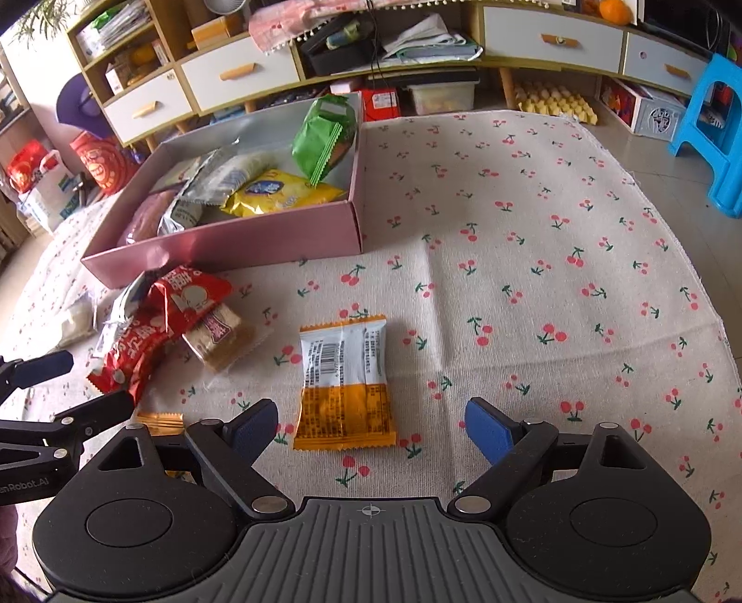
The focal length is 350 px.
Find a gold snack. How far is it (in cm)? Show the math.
Location: (346, 407)
Edge pixels: (303, 387), (385, 380)
Size in the image = √((385 - 303)² + (387 - 380)²) = 82 px
True size ≈ 4.1 cm
Depth = focal length × true size / size in the image = 350 × 4.1 / 82 = 17.5 cm
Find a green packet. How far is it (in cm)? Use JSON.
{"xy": [325, 137], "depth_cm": 22.0}
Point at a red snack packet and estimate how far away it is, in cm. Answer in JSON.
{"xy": [186, 294], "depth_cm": 19.1}
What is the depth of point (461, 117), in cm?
31.5
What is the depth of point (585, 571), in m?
0.035
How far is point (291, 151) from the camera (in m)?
0.317
